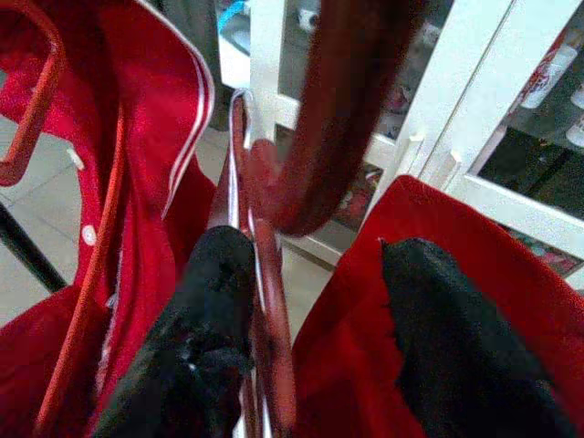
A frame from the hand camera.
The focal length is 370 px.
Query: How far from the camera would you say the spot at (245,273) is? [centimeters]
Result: 8.2 centimeters
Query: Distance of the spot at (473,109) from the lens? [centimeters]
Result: 53.8 centimeters
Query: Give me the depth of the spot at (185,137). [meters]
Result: 0.207 meters
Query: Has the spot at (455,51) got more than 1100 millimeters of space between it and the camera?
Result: no
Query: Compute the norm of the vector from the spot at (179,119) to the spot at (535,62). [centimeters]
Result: 47.6 centimeters
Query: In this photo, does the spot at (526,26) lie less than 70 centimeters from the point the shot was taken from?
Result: yes
